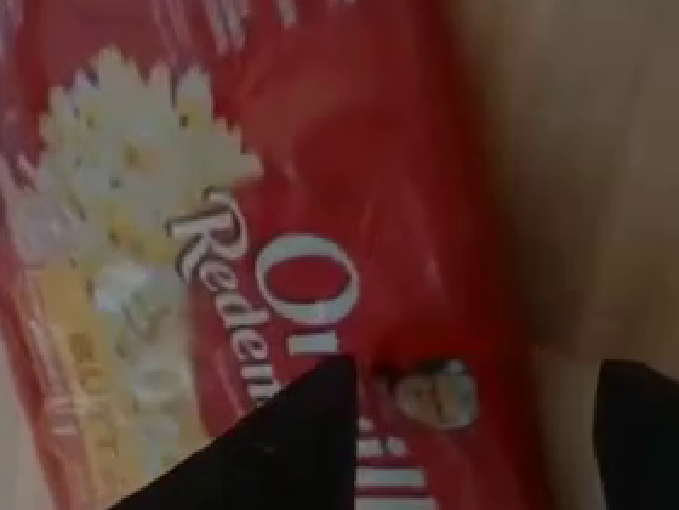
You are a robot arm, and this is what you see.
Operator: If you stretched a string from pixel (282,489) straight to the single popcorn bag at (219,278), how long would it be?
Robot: Approx. 2.4in
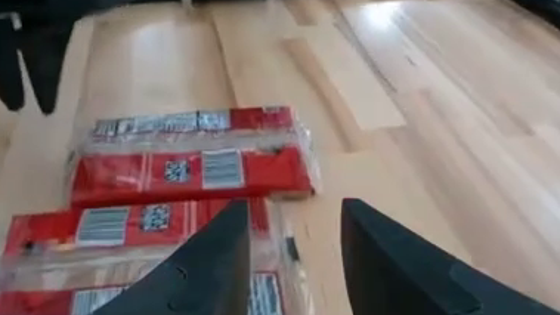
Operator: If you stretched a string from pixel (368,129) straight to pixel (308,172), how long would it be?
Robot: Approx. 3.3in
